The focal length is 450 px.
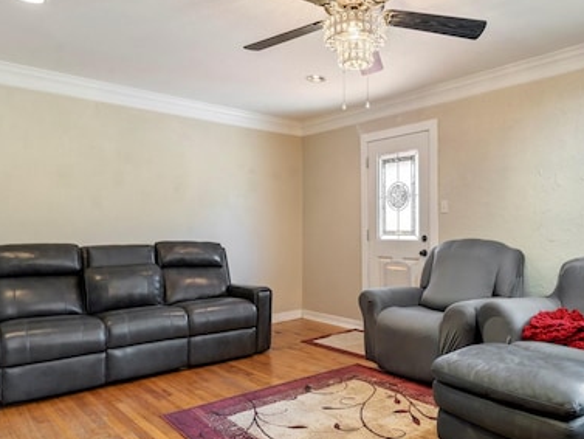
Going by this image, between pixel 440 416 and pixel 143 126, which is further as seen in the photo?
pixel 143 126

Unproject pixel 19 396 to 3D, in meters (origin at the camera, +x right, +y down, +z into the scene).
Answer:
(-1.74, 1.16, 3.16)

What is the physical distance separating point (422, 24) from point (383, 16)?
0.18 metres

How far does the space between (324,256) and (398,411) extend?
9.54 ft

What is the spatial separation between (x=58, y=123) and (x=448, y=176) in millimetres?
3505

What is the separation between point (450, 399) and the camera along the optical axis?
81.7 inches

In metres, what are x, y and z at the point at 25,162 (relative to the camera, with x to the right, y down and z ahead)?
(-2.19, -0.47, 4.14)

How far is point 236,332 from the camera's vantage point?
3.99m

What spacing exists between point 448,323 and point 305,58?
2.22 meters

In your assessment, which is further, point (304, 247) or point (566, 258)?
point (304, 247)

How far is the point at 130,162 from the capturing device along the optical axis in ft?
15.1

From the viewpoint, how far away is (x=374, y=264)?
477cm

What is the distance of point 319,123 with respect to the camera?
215 inches

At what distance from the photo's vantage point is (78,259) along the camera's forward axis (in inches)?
157

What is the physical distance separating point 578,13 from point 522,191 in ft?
4.49

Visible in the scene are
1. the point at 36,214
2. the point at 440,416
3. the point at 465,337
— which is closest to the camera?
the point at 440,416

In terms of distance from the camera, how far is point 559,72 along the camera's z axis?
321cm

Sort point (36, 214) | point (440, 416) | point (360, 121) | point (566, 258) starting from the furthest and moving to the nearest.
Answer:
point (360, 121) → point (36, 214) → point (566, 258) → point (440, 416)

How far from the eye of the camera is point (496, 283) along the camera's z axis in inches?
128

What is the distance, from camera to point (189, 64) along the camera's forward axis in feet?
12.3

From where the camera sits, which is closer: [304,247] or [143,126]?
[143,126]

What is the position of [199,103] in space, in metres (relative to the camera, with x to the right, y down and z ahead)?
(-0.93, -1.21, 4.91)

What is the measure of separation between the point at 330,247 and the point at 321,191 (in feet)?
2.31
